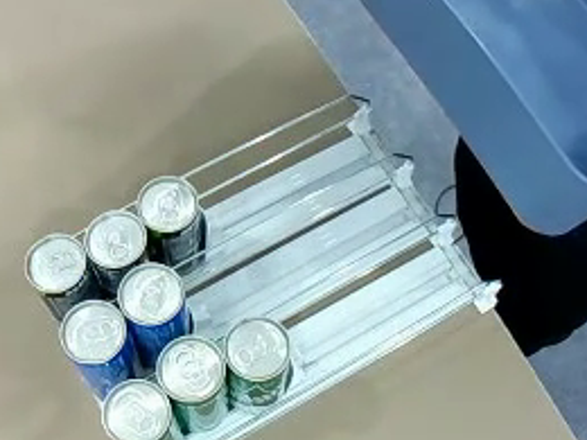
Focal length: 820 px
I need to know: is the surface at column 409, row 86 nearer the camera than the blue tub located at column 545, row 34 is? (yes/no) No.
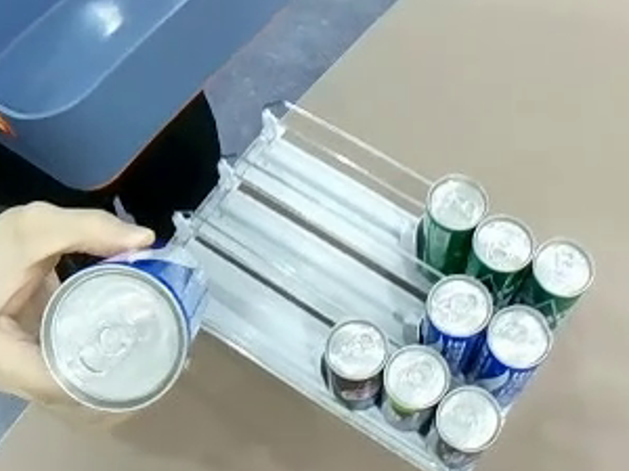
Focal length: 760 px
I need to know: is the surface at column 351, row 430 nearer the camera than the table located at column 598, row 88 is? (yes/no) Yes.
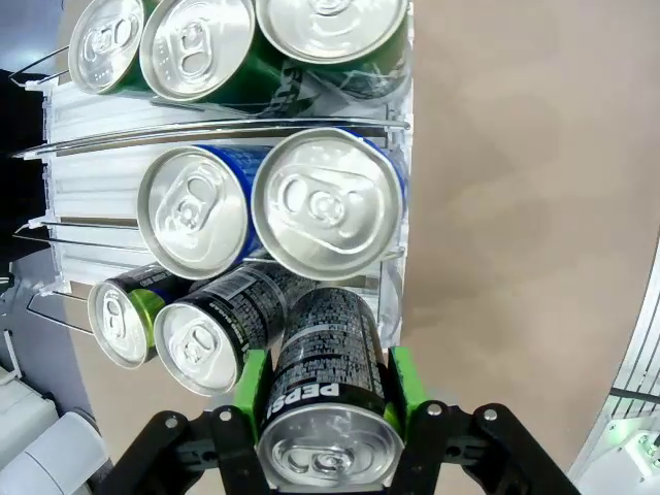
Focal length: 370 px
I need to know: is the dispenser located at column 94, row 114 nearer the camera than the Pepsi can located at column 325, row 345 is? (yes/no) No.
